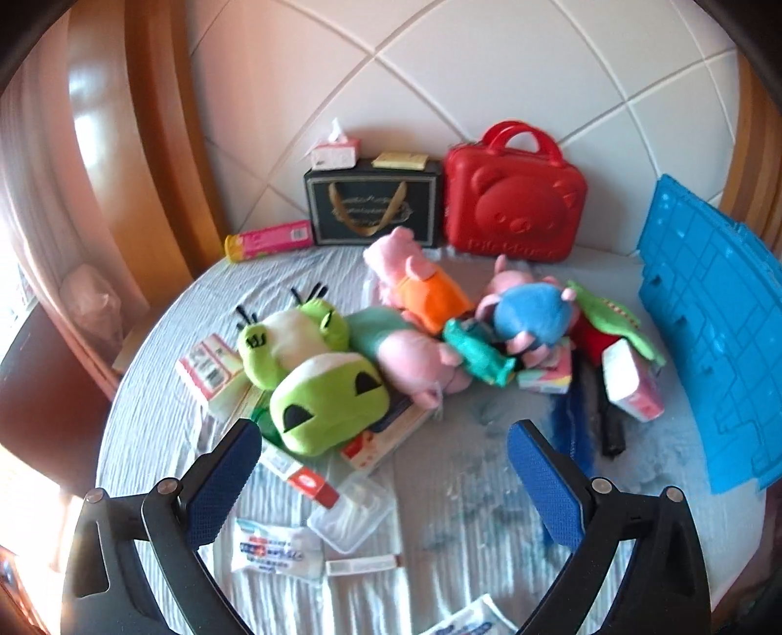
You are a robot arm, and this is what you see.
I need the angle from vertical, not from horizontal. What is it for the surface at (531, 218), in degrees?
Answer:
6 deg
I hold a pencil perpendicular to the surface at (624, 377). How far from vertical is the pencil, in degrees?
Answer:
65 deg
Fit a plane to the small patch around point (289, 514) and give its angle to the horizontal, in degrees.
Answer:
0 deg
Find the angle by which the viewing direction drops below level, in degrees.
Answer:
45 deg
